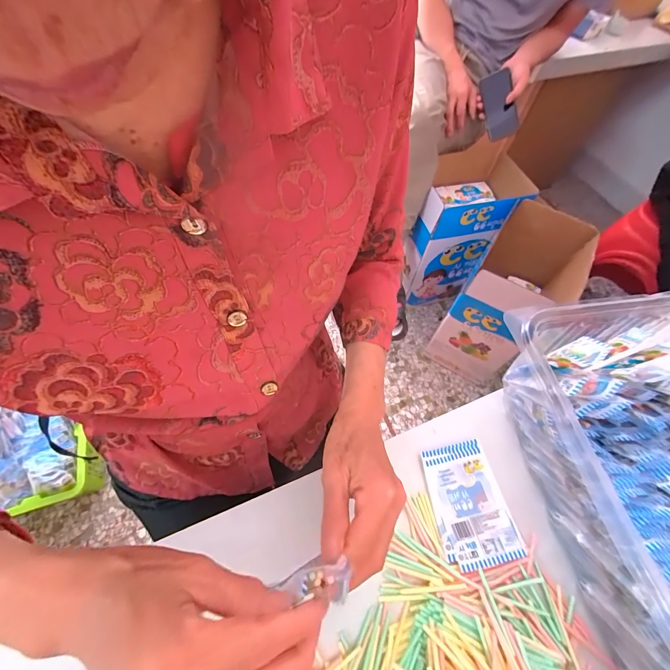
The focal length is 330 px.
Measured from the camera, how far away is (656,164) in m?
1.175

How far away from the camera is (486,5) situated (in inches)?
33.94

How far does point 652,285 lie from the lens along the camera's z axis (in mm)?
823

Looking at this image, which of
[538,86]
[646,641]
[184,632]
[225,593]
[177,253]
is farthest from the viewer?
[538,86]

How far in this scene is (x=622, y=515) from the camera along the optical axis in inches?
9.38

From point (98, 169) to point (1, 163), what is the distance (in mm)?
33

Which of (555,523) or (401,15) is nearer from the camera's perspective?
(401,15)

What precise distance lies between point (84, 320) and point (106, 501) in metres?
0.981

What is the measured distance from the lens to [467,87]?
855 mm

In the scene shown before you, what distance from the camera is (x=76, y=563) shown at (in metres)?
0.177

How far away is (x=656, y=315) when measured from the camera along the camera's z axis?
344 mm

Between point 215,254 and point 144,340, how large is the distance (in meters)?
0.079

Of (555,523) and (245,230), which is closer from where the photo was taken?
(245,230)

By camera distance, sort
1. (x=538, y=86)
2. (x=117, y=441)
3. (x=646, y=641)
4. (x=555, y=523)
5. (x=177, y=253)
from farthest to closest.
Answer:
(x=538, y=86) → (x=117, y=441) → (x=555, y=523) → (x=646, y=641) → (x=177, y=253)

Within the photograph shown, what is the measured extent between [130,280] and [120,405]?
0.094m

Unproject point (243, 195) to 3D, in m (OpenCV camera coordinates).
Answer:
(-0.058, -0.088, 0.206)

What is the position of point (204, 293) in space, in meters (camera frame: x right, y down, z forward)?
(-0.092, -0.029, 0.231)

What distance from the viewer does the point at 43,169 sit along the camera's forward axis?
0.140 metres

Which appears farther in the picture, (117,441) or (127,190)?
(117,441)

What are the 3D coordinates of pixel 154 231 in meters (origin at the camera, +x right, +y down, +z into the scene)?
(-0.105, -0.060, 0.191)

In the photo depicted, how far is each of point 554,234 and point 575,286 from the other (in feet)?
0.477

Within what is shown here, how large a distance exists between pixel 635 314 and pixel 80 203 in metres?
0.474

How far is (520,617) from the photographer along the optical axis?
297 mm
